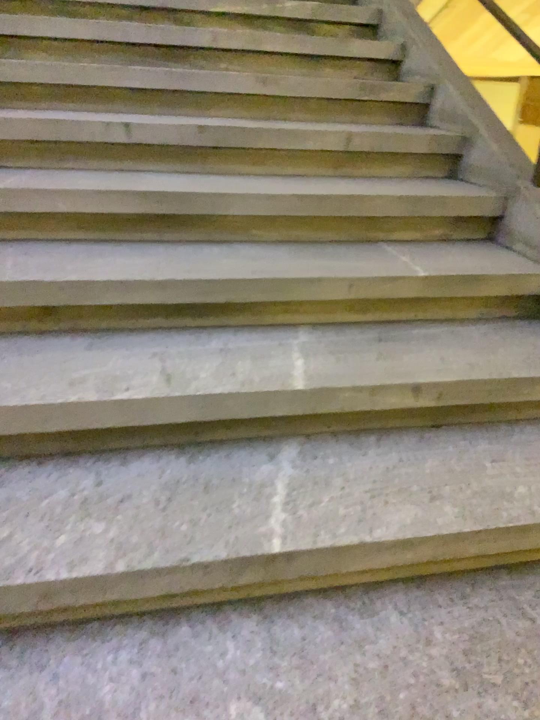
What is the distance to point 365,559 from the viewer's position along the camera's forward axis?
1146 millimetres

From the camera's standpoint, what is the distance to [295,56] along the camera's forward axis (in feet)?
8.45

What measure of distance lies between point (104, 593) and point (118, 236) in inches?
40.9

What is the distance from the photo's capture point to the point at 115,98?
7.32 ft

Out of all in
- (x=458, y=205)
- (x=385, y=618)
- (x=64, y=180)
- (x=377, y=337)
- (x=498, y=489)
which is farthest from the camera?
(x=458, y=205)

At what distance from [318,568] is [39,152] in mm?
1523

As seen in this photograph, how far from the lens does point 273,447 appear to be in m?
1.37

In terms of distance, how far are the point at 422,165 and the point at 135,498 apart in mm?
1643

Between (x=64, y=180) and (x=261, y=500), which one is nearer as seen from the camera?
(x=261, y=500)

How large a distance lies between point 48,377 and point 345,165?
1.35m

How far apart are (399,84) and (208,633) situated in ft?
7.27

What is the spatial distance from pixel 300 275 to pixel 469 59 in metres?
2.61

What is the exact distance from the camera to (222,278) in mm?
1530

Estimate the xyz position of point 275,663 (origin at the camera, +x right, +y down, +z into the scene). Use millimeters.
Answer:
(12, 536, 1036)

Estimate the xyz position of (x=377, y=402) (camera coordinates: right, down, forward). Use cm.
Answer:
(25, 12, 140)

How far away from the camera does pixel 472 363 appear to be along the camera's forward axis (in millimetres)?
1471

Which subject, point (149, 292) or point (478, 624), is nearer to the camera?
point (478, 624)

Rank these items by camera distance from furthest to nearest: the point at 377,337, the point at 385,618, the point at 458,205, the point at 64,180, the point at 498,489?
the point at 458,205, the point at 64,180, the point at 377,337, the point at 498,489, the point at 385,618

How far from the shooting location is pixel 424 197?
1.94 meters

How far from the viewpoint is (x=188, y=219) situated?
186 cm

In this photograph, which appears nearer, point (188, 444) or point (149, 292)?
point (188, 444)

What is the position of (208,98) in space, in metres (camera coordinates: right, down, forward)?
(-0.24, -0.98, 2.34)

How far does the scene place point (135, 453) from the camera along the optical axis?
131cm
